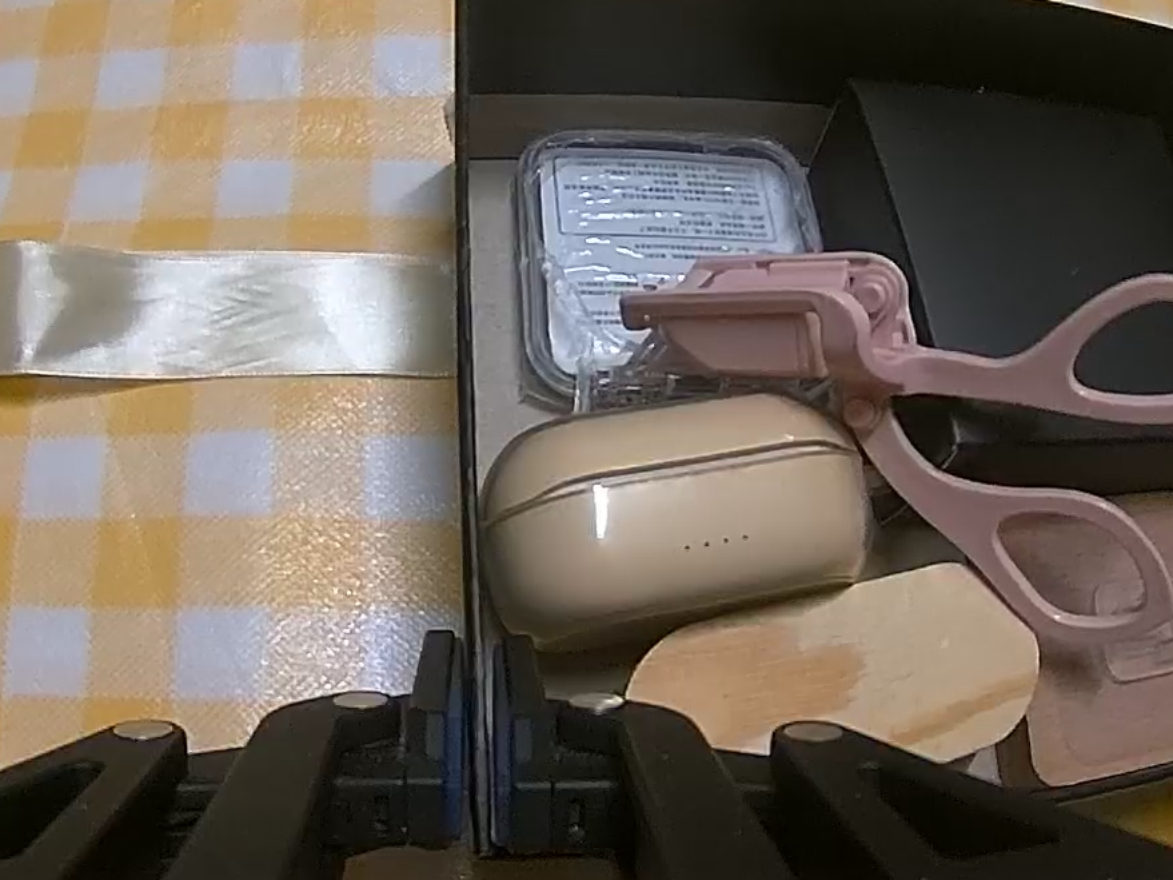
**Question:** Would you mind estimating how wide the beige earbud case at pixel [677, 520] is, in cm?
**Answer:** 4 centimetres

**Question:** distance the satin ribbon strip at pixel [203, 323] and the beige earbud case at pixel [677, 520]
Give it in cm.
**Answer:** 12 centimetres

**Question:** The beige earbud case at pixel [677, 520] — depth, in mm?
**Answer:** 169 millimetres

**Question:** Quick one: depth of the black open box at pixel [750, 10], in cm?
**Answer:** 21 centimetres

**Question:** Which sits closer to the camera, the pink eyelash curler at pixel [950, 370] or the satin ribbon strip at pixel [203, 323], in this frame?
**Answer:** The pink eyelash curler

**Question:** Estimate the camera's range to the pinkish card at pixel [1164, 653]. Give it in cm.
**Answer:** 18 centimetres

